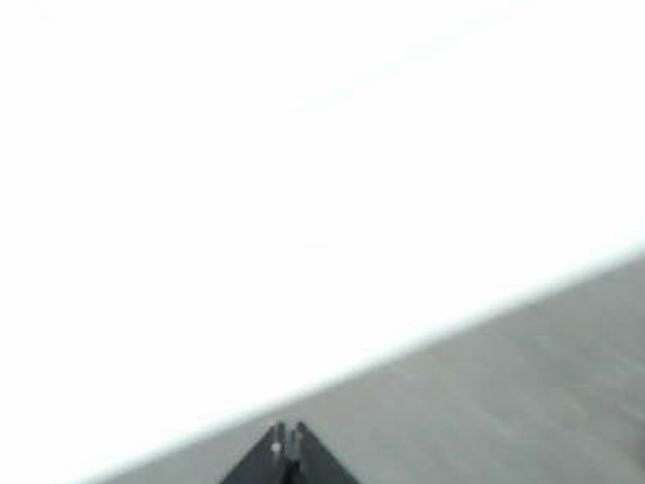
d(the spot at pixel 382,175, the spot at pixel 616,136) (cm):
31
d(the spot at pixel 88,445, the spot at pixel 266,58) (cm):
47
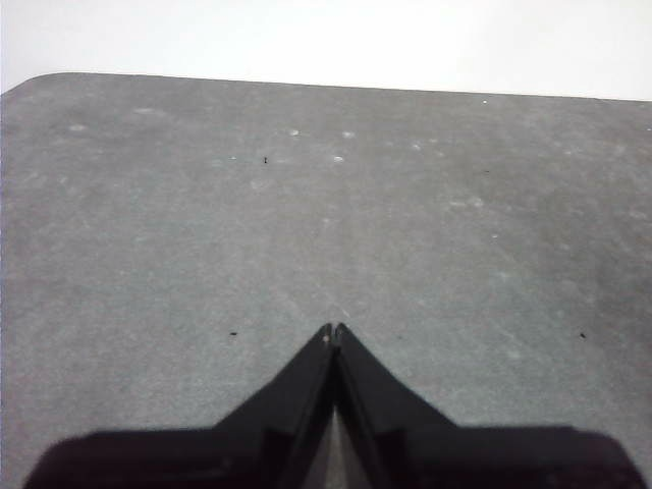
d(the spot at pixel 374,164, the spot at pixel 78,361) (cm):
33
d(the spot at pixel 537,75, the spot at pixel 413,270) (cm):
53
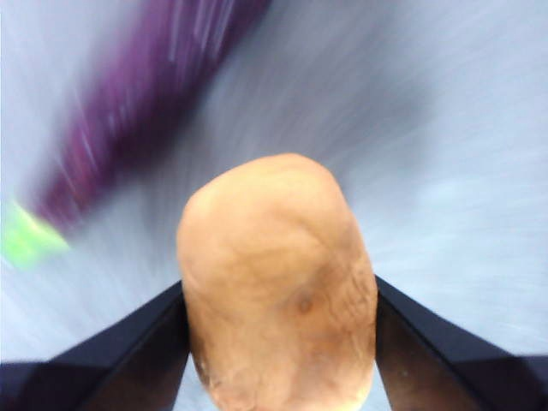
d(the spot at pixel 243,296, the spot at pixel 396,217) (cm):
13
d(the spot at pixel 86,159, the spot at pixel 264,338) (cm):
11
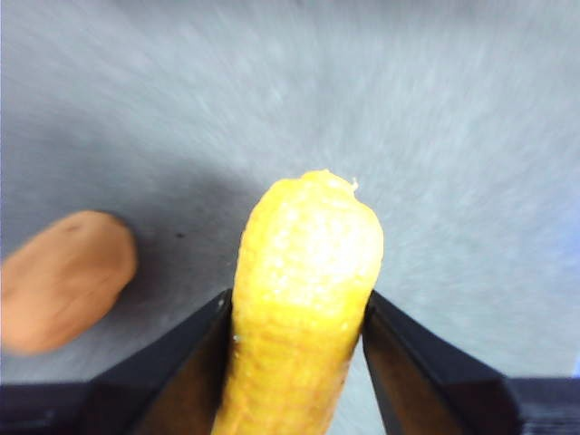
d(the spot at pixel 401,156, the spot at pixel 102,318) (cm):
22
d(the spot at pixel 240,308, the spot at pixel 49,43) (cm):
32
